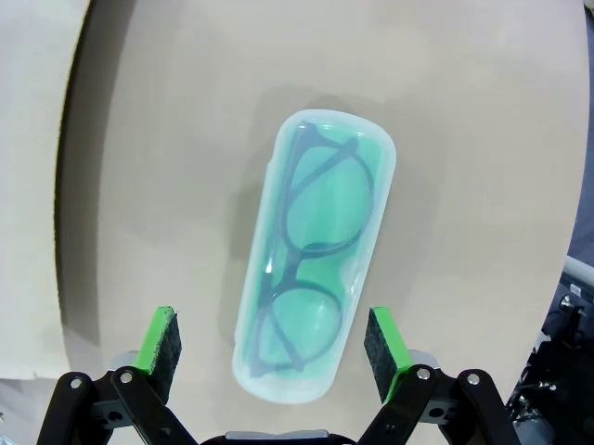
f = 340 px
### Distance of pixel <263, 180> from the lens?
7.3 in

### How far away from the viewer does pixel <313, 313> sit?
7.4 in

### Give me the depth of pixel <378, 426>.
3.0 in

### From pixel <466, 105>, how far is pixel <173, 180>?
7.1 in

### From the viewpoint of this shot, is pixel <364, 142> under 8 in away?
yes

